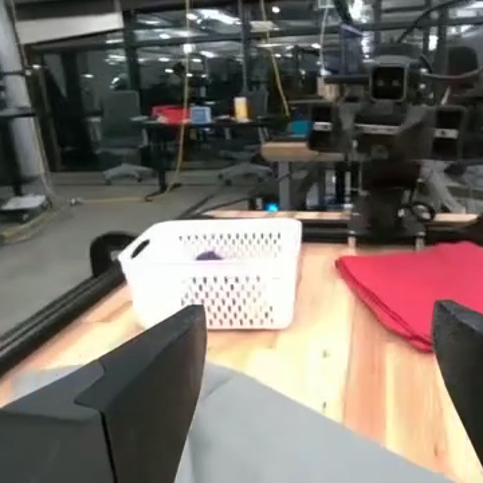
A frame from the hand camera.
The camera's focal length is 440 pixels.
Hey, how wide's the tub?

18.1 cm

Estimate the distance from the camera to the tub.

44.3 cm

